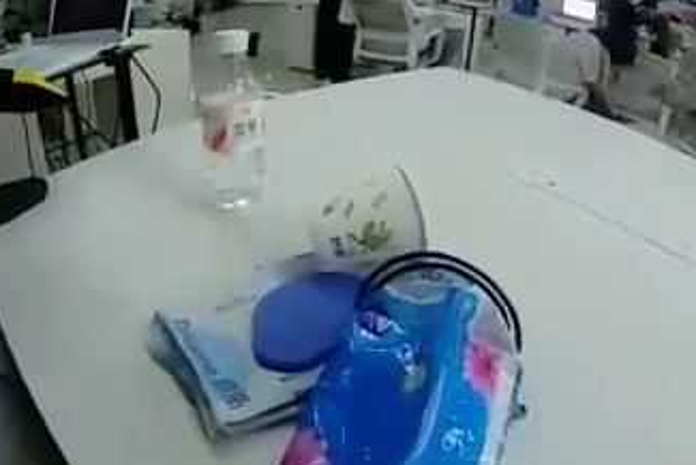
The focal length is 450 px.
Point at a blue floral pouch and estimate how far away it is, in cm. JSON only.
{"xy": [399, 444], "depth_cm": 19.9}
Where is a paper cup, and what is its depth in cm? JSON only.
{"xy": [369, 221], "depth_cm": 31.7}
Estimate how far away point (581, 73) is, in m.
2.185
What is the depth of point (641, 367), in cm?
31.0
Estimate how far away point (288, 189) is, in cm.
48.3
